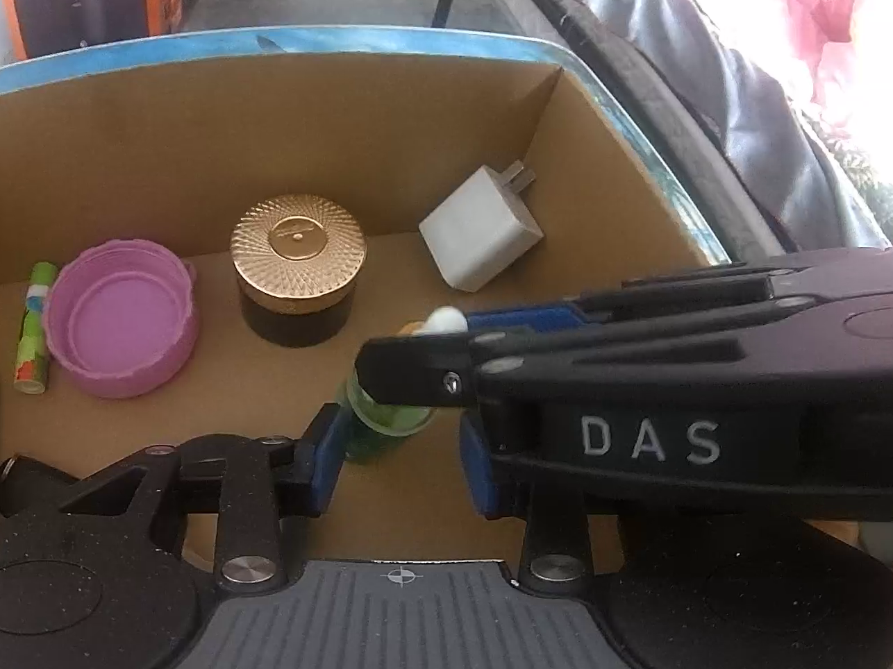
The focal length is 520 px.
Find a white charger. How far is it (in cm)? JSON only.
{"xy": [479, 235], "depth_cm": 25.0}
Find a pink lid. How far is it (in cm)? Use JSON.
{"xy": [121, 318], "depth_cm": 21.0}
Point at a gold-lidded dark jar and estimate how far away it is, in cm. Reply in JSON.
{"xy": [298, 273], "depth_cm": 20.7}
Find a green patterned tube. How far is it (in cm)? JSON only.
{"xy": [32, 329], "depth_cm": 19.7}
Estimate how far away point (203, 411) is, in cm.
21.0
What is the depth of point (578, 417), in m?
0.067
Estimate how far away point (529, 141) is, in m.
0.251
